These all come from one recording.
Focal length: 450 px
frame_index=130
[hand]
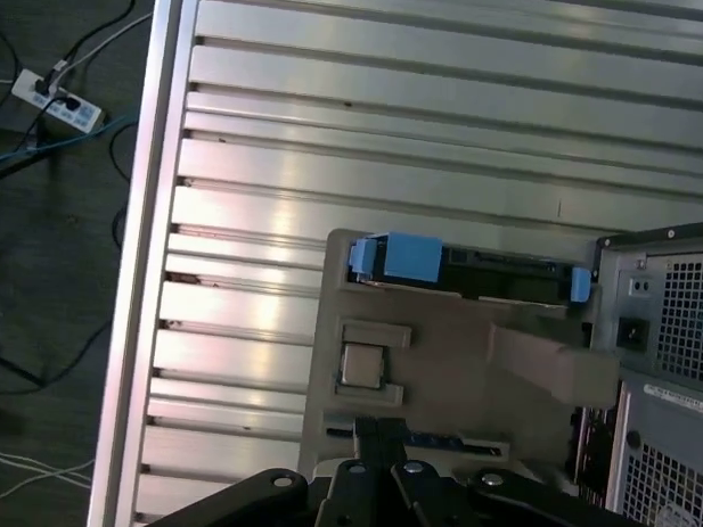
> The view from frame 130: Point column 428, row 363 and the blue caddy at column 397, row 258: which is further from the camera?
point column 428, row 363
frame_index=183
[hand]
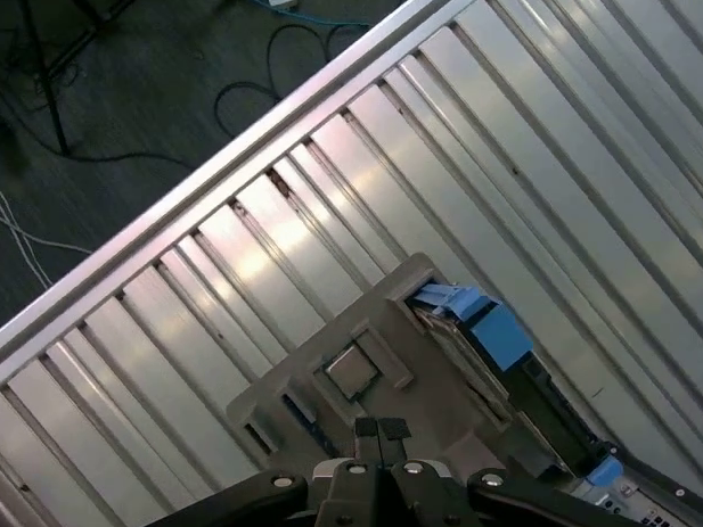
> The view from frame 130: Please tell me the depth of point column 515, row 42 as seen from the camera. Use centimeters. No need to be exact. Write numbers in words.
thirty-nine centimetres
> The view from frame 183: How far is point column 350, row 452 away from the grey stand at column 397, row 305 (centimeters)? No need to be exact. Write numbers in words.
twelve centimetres
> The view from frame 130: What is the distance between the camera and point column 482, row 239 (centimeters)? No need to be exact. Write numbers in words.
thirty-eight centimetres
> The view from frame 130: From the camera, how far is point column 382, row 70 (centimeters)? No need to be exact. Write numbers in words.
thirty-eight centimetres
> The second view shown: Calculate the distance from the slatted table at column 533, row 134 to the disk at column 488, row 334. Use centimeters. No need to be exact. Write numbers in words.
twenty-four centimetres
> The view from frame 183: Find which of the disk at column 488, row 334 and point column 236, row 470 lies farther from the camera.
point column 236, row 470
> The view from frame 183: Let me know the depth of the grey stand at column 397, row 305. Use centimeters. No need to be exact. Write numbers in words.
thirty-five centimetres
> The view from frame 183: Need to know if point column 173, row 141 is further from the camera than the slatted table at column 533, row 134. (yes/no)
yes
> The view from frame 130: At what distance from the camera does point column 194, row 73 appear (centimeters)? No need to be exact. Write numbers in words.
thirty-eight centimetres
